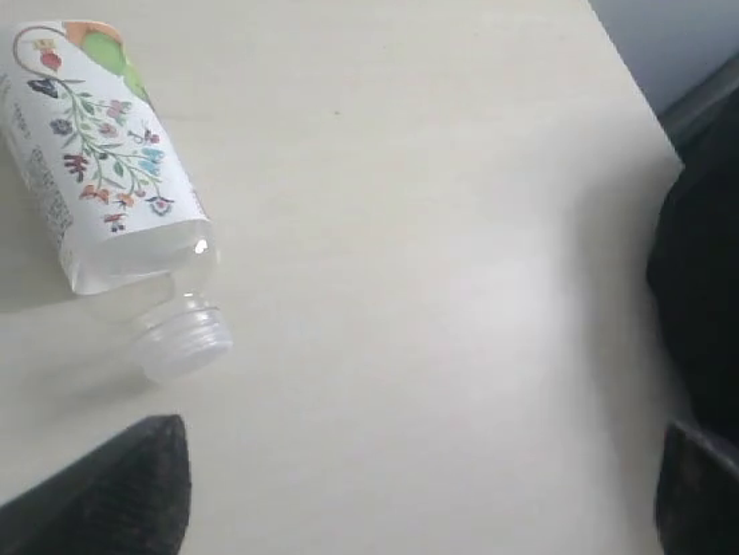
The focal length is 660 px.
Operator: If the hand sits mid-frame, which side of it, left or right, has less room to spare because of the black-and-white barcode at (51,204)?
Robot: left
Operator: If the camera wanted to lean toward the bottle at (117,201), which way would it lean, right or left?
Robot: left
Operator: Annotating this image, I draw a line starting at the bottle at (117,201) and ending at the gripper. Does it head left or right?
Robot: right
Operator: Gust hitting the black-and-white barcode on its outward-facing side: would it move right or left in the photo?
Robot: right
